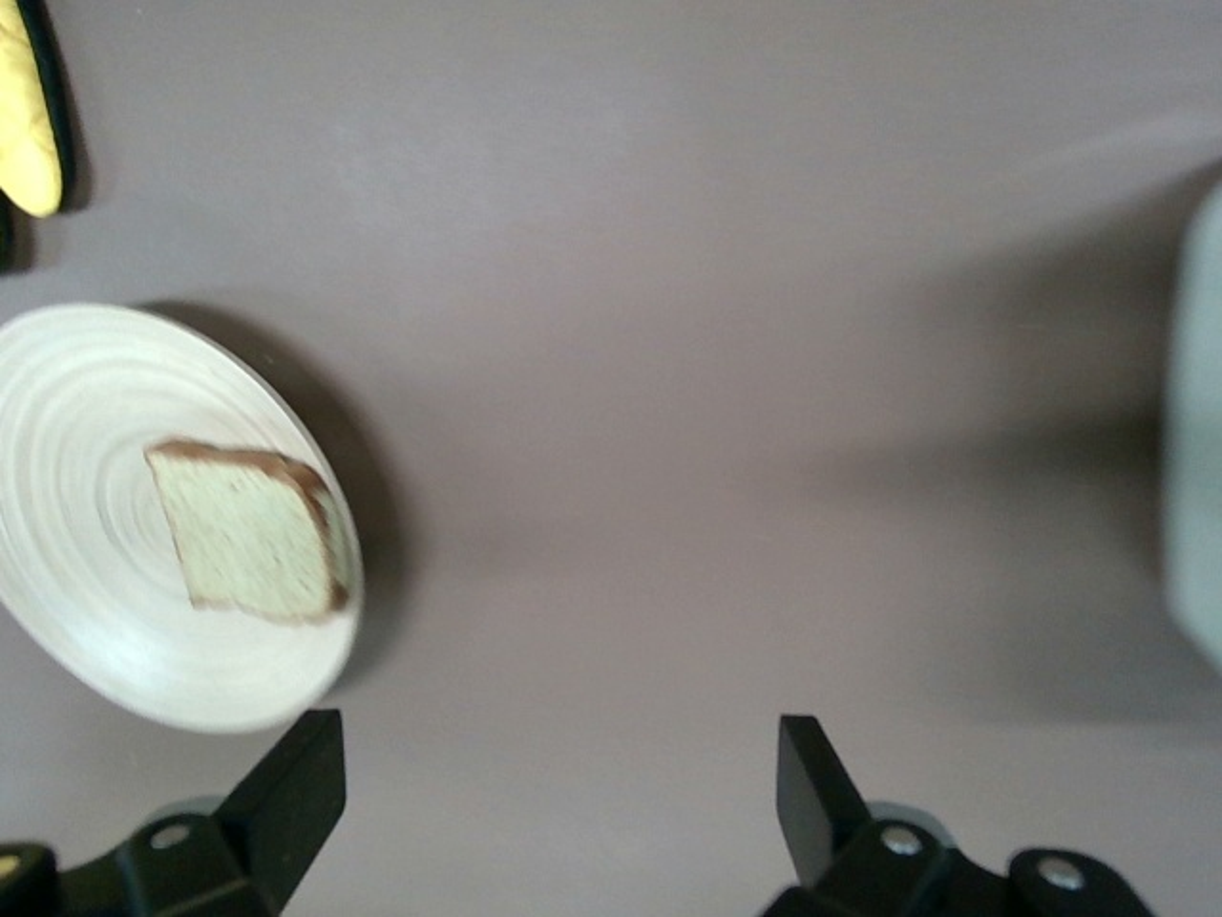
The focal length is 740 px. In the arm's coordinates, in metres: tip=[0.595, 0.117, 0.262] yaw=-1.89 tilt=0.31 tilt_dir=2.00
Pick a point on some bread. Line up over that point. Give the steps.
Bread: at (252, 516)
Spot straight below the gripper: (698, 420)
Offset right in the image ≈ -0.259 m
Offset up in the image ≈ -0.059 m
Image right, in the arm's axes = (cos(yaw), sin(yaw)) = (cos(-1.89), sin(-1.89)) = (-0.314, -0.949)
Image up, in the arm's axes = (-sin(yaw), cos(yaw)) = (0.949, -0.314)
Move = offset right * image right + offset up * image up = -0.259 * (-0.314, -0.949) + (-0.059) * (0.949, -0.314) = (0.025, 0.264) m
New position = tip + move = (0.595, 0.117) + (0.025, 0.264) = (0.620, 0.381) m
Distance to move = sqrt(0.025^2 + 0.264^2) = 0.265 m
Lined up to begin with (within 0.02 m)? 0.265 >= 0.02, so no
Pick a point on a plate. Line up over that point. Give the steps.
Plate: at (100, 381)
Spot straight below the gripper: (698, 420)
Offset right in the image ≈ -0.370 m
Offset up in the image ≈ 0.015 m
Image right, in the arm's axes = (cos(yaw), sin(yaw)) = (cos(-1.89), sin(-1.89)) = (-0.314, -0.949)
Image up, in the arm's axes = (-sin(yaw), cos(yaw)) = (0.949, -0.314)
Move = offset right * image right + offset up * image up = -0.370 * (-0.314, -0.949) + 0.015 * (0.949, -0.314) = (0.130, 0.346) m
New position = tip + move = (0.595, 0.117) + (0.130, 0.346) = (0.725, 0.463) m
Distance to move = sqrt(0.130^2 + 0.346^2) = 0.370 m
Lined up to begin with (within 0.02 m)? 0.370 >= 0.02, so no
